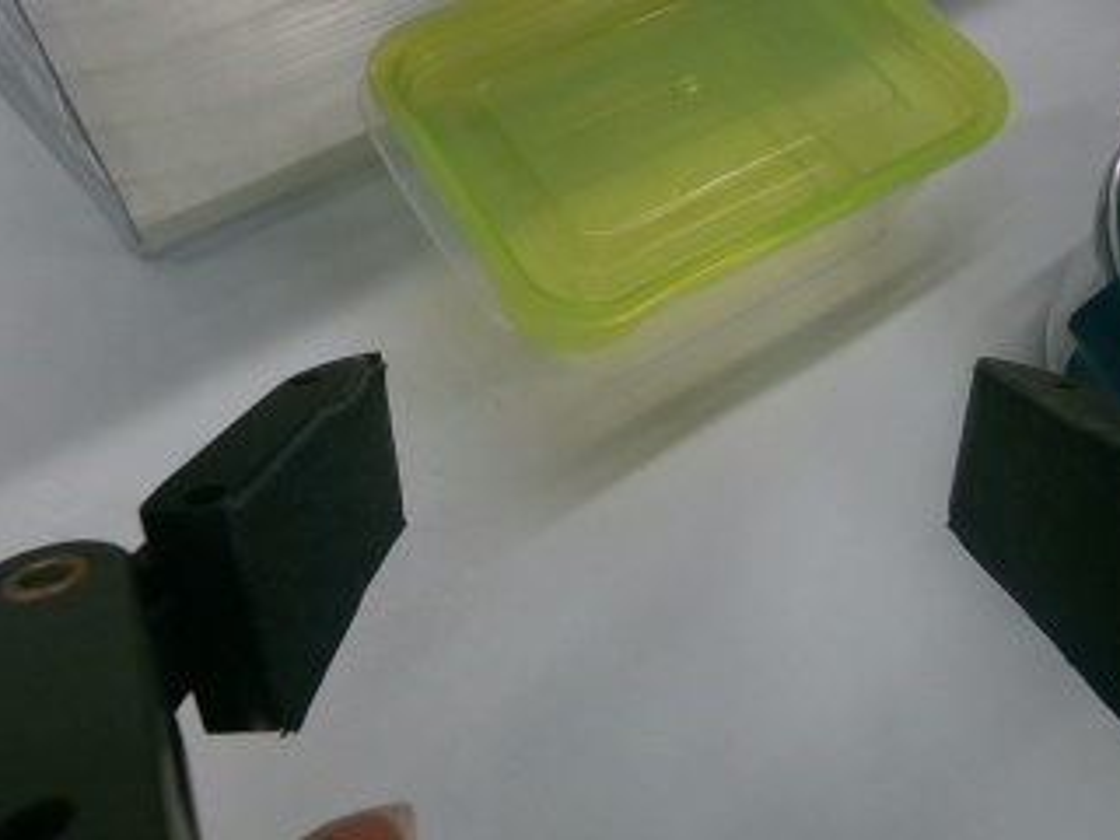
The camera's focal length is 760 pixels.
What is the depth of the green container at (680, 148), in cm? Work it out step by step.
Actual size ~ 13.3 cm
Edges: (397, 178), (925, 178)
Size in pixels = 925 - 397 = 528 px
Depth = focal length * actual size / size in pixels = 760 * 13.3 / 528 = 19.1 cm
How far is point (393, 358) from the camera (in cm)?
21.4
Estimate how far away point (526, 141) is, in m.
0.201
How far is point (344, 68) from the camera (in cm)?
24.3
